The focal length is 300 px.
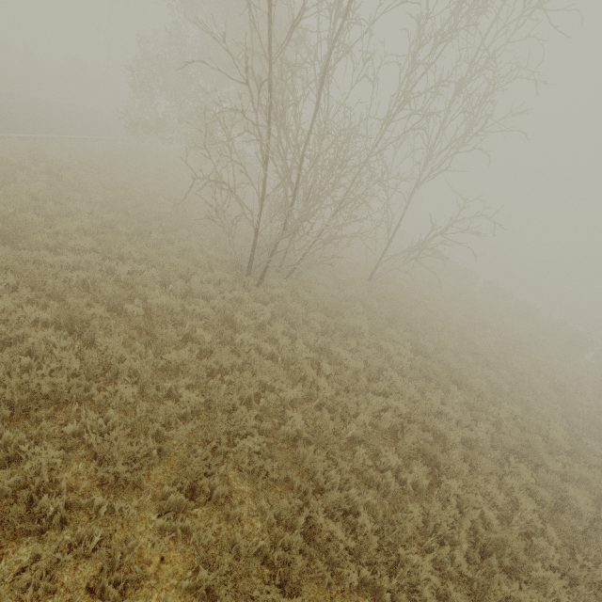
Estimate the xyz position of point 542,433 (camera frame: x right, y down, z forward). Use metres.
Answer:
(7.73, 4.24, 9.65)

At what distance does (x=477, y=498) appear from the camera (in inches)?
241

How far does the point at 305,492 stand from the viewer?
205 inches

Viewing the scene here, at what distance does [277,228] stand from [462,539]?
400 inches

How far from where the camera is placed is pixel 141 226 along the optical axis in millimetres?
10547

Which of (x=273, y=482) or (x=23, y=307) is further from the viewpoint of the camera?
(x=23, y=307)

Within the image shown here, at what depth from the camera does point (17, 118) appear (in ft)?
52.2

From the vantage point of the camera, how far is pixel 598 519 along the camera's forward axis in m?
7.29

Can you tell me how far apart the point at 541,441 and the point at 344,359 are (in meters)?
6.40

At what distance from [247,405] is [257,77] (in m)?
8.57

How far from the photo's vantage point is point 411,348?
11820 mm

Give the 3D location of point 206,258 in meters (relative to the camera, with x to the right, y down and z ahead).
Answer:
(-3.31, -1.50, 10.52)

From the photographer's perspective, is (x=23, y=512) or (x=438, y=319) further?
(x=438, y=319)

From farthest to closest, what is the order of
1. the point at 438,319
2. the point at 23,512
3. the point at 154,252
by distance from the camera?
the point at 438,319
the point at 154,252
the point at 23,512

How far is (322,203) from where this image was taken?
952cm

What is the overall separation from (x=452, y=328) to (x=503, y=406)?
506cm

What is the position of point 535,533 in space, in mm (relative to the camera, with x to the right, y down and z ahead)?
(4782, 4743, 6133)

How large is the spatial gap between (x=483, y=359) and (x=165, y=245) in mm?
13522

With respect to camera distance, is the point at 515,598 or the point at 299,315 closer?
the point at 515,598

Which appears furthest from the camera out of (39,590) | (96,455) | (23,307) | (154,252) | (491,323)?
(491,323)

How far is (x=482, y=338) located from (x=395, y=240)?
21.8 meters

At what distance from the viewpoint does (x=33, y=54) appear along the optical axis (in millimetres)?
31672
